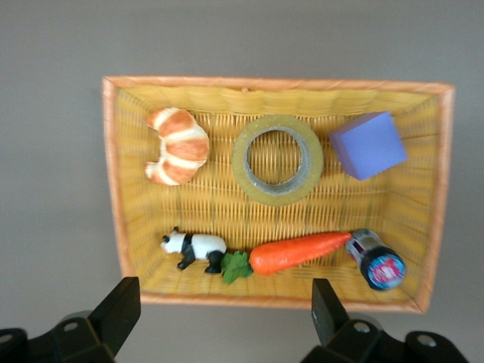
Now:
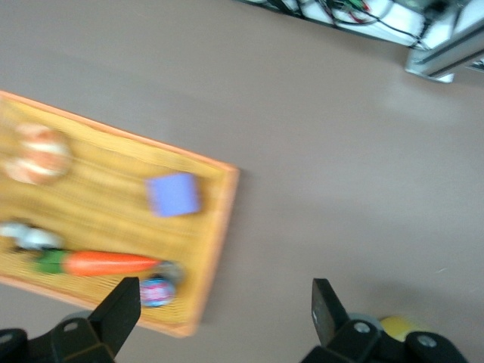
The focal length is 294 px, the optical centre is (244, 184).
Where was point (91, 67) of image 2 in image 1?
[202, 13]
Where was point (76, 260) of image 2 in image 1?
[258, 258]
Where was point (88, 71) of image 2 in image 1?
[199, 20]
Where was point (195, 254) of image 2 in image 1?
[398, 213]
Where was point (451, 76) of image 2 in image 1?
out of view
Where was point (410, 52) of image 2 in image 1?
out of view
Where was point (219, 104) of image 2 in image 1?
[384, 9]
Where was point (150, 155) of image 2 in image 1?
[319, 104]
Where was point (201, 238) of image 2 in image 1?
[404, 192]
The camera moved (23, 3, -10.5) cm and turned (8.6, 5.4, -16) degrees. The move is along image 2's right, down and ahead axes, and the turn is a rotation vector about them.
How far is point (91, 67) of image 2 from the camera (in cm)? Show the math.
In image 1: (202, 13)
Lens distortion: small
Without the rotation = (202, 13) rotated by (-8.6, -5.4, 16) degrees = (218, 58)
Disparity in x = 218 - 91 = 127 px
Pixels from centre = 218 - 244 = -26 px
Depth = (focal length × move right - pixels from centre × move ahead) / disparity = (294 × 23 - (-26) × (-10.5)) / 127 = (6762 - 273) / 127 = 6489 / 127 = 51.1 cm
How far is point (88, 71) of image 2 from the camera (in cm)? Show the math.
In image 1: (199, 20)
Lens distortion: small
Without the rotation = (199, 20) rotated by (-8.6, -5.4, 16) degrees = (213, 63)
Disparity in x = 213 - 88 = 125 px
Pixels from centre = 213 - 244 = -31 px
Depth = (focal length × move right - pixels from centre × move ahead) / disparity = (294 × 23 - (-31) × (-10.5)) / 125 = (6762 - 325.5) / 125 = 6436.5 / 125 = 51.5 cm
